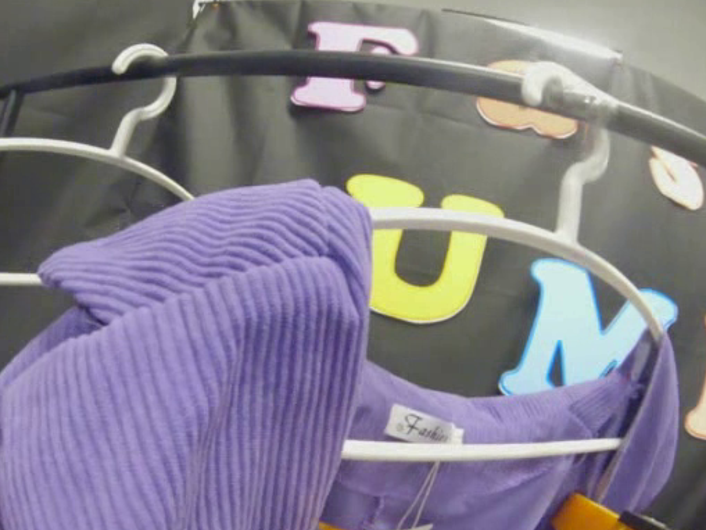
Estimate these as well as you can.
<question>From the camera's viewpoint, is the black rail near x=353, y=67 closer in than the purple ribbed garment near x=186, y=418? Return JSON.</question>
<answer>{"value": false}</answer>
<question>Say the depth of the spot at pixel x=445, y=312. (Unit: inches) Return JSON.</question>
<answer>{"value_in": 34.9}</answer>
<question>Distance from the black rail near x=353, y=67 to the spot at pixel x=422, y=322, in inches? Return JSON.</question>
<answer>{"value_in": 28.5}</answer>
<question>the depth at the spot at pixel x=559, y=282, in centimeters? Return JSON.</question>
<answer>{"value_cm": 85.0}</answer>
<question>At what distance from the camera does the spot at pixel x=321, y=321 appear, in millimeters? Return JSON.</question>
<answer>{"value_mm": 100}</answer>
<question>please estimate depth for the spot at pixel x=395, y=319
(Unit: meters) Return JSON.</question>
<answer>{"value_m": 0.892}</answer>
